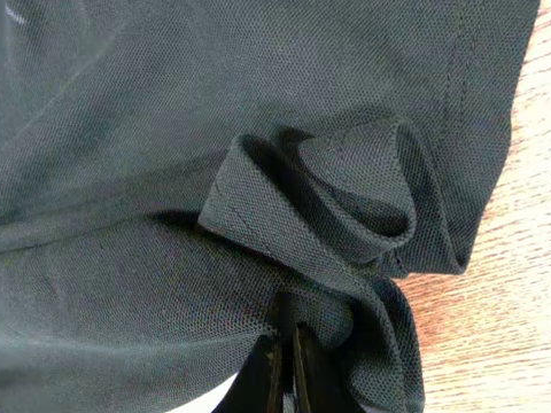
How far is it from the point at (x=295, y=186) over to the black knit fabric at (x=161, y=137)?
5.6 centimetres
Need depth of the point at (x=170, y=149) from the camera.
13.9 centimetres
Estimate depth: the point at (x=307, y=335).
8.2 centimetres
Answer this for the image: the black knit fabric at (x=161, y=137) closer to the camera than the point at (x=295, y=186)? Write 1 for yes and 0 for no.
0
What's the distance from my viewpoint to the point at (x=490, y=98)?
10.1 centimetres
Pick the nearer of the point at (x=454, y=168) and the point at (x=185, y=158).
the point at (x=454, y=168)
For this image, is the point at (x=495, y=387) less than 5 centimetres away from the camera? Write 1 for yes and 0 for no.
0
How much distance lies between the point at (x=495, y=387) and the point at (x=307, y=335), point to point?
7.9 centimetres
